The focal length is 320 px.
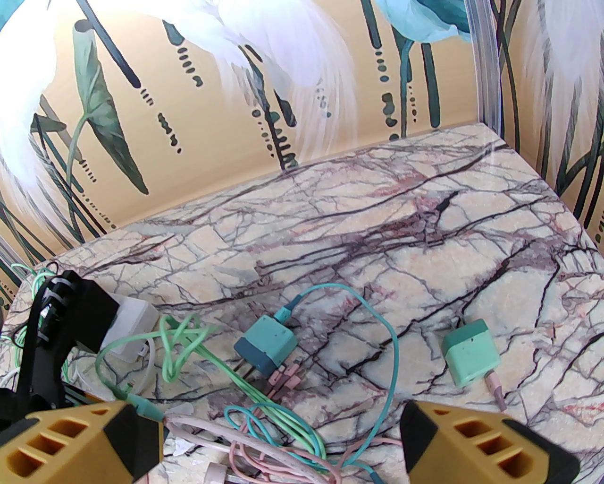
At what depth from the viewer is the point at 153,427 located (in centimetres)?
17.5

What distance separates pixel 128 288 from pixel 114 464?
1.362 ft

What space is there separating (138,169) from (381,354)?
0.50 meters

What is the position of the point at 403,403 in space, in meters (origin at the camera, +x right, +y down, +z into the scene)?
(0.107, 0.130, 0.218)

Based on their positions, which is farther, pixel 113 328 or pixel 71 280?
pixel 113 328

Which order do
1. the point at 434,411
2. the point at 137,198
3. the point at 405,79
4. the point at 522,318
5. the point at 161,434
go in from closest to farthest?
the point at 434,411 < the point at 161,434 < the point at 522,318 < the point at 405,79 < the point at 137,198

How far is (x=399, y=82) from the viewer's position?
1.434 ft

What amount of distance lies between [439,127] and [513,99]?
0.17m

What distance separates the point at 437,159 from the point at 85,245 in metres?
0.70

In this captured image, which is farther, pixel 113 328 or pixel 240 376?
pixel 113 328

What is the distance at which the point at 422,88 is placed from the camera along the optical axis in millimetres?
441

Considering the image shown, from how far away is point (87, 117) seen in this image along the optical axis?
17.70 inches

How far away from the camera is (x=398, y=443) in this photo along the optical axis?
0.638ft

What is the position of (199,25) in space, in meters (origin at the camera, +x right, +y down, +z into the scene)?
(-0.108, -0.323, 0.369)

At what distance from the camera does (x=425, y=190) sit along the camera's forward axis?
14.76 inches

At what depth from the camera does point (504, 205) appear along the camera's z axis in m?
0.31

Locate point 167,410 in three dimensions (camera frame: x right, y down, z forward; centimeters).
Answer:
(-10.9, 17.1, 28.1)

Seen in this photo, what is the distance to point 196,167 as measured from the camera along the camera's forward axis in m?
0.54

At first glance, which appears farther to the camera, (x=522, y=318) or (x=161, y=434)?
(x=522, y=318)

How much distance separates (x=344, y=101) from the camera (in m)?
0.46

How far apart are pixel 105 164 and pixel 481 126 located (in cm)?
68.7

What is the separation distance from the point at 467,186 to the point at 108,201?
0.63 meters

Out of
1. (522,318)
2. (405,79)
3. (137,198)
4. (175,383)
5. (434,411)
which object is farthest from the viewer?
(137,198)
